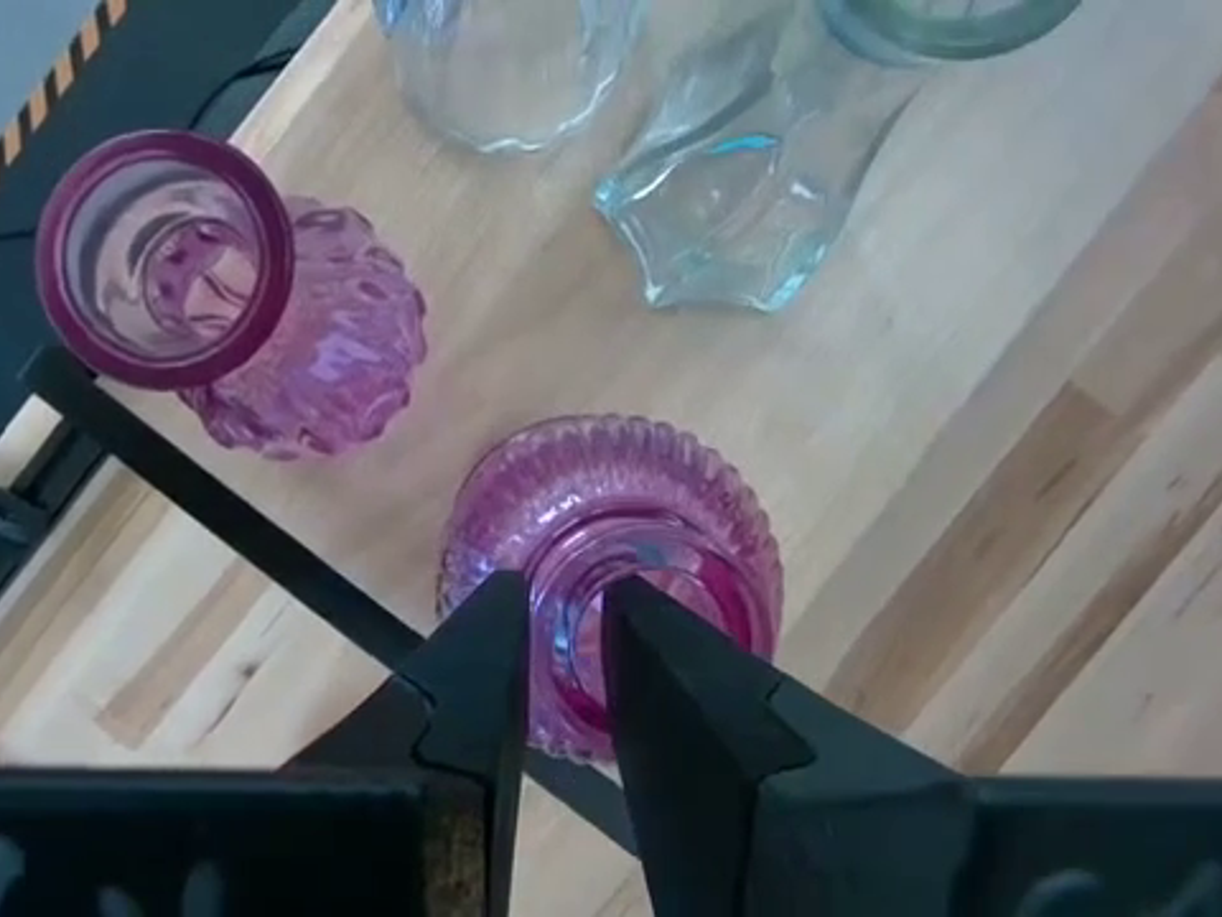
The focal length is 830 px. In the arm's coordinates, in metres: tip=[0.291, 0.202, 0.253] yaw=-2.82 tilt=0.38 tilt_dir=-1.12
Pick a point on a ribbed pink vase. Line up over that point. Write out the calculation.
Ribbed pink vase: pixel (614, 566)
Going straight down, the gripper lands at: (575, 609)
Gap right in the image ≈ 0.005 m
Gap up in the image ≈ 0.006 m
Image right, in the arm's axes = (cos(yaw), sin(yaw)) = (cos(-2.82), sin(-2.82)) = (-0.949, -0.316)
Image up, in the arm's axes = (-sin(yaw), cos(yaw)) = (0.316, -0.949)
Move = gap right · image right + gap up · image up = 0.005 · (-0.949, -0.316) + 0.006 · (0.316, -0.949) = (-0.003, -0.007) m
Target = tip + move = (0.291, 0.202) + (-0.003, -0.007) = (0.288, 0.195) m
Length of the move = √((-0.003)² + (-0.007)²) = 0.008 m
Lined up before the move (within 0.02 m)? 0.008 < 0.02, so yes
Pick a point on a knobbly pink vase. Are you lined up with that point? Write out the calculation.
Knobbly pink vase: pixel (245, 296)
Going straight down, the gripper lands at: (575, 609)
Gap right in the image ≈ -0.047 m
Gap up in the image ≈ 0.044 m
Image right, in the arm's axes = (cos(yaw), sin(yaw)) = (cos(-2.82), sin(-2.82)) = (-0.949, -0.316)
Image up, in the arm's axes = (-sin(yaw), cos(yaw)) = (0.316, -0.949)
Move = gap right · image right + gap up · image up = -0.047 · (-0.949, -0.316) + 0.044 · (0.316, -0.949) = (0.059, -0.027) m
Target = tip + move = (0.291, 0.202) + (0.059, -0.027) = (0.350, 0.175) m
Length of the move = √(0.059² + (-0.027)²) = 0.065 m
Lined up (within 0.02 m)? 0.065 ≥ 0.02, so no
